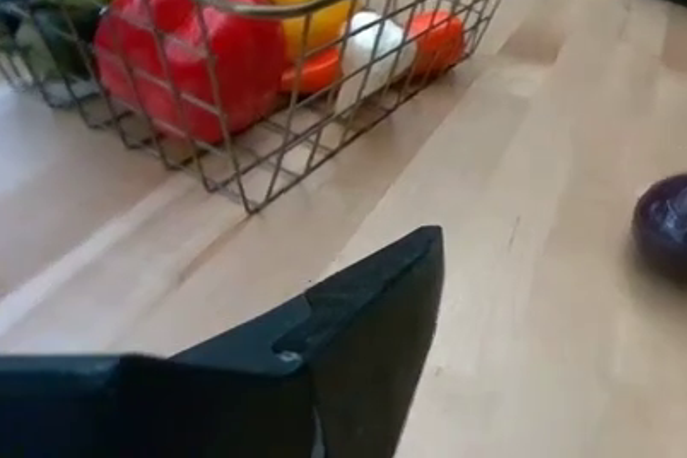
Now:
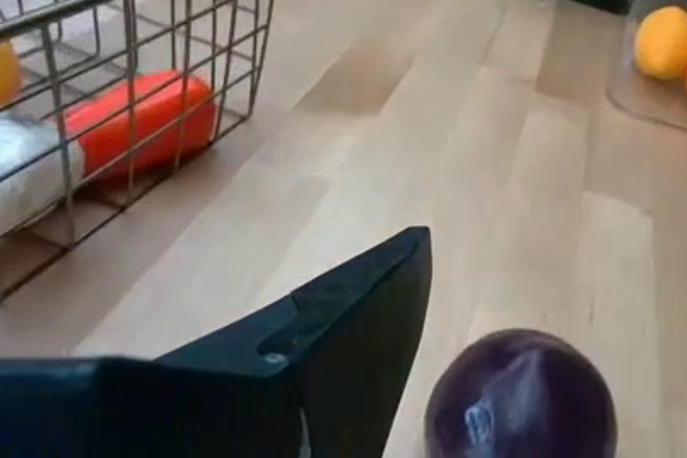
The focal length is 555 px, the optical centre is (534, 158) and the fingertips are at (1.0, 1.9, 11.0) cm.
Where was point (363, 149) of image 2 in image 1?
[547, 85]
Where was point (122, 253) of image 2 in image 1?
[413, 125]
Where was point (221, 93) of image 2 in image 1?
[466, 32]
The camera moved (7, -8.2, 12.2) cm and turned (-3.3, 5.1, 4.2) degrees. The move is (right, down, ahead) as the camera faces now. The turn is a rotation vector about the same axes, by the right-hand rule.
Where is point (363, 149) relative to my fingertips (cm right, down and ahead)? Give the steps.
Same point in image 1: (547, 85)
Lens distortion: small
With the camera's turn undone = (547, 85) rotated by (3.3, -5.1, -4.2) degrees = (491, 53)
Disparity in x = 491 − 363 = 128 px
Pixels from centre = 491 − 534 = -43 px
Depth = (focal length × move right − pixels from centre × move ahead) / disparity = (555 × 7 − (-43) × 12.2) / 128 = (3885 − (-524.6)) / 128 = 4409.6 / 128 = 34.5 cm
Right of the camera = (x − centre x) × depth / focal length = (363 − 534) × 34.5 / 555 = -10.6 cm
Down from the camera = (y − centre y) × depth / focal length = (149 − 158) × 34.5 / 555 = -0.6 cm
Offset = (right, down, depth) − fingertips = (-10.6, -0.6, 34.5) − (1.0, 1.9, 11.0) = (-11.6, -2.5, 23.5) cm
Between the fingers? no
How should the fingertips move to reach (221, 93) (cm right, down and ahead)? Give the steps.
Same point in image 1: (466, 32)
Lens distortion: small
With the camera's turn undone = (466, 32) rotated by (3.3, -5.1, -4.2) degrees = (403, 3)
Disparity in x = 403 − 221 = 182 px
Pixels from centre = 403 − 534 = -131 px
Depth = (focal length × move right − pixels from centre × move ahead) / disparity = (555 × 7 − (-131) × 12.2) / 182 = (3885 − (-1598.2)) / 182 = 5483.2 / 182 = 30.1 cm
Right of the camera ≈ -17.2 cm
Down from the camera ≈ -3.6 cm
Offset = (right, down, depth) − fingertips = (-17.2, -3.6, 30.1) − (1.0, 1.9, 11.0) = (-18.2, -5.5, 19.1) cm
Between the fingers? no
